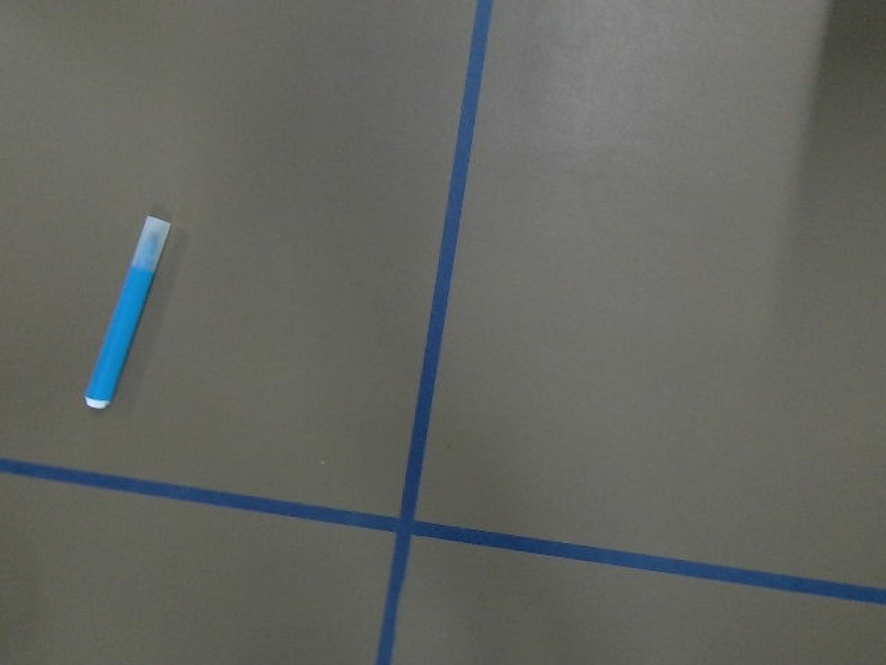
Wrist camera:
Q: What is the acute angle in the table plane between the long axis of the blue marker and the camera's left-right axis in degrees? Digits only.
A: 70
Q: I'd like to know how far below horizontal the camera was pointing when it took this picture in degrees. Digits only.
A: 86
